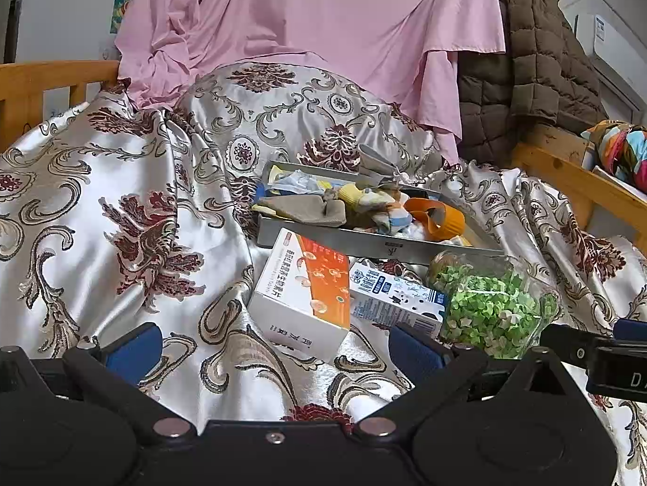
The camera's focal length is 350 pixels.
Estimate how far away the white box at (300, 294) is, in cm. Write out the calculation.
True size ≈ 7.4 cm
Edge pixels: (260, 277), (349, 315)
Size in pixels = sqrt((349 - 260)^2 + (315 - 277)^2) = 97 px
Distance = focal length * true size / size in pixels = 350 * 7.4 / 97 = 26.7 cm
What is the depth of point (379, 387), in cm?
21.6
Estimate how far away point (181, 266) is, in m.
0.31
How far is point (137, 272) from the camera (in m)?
0.25
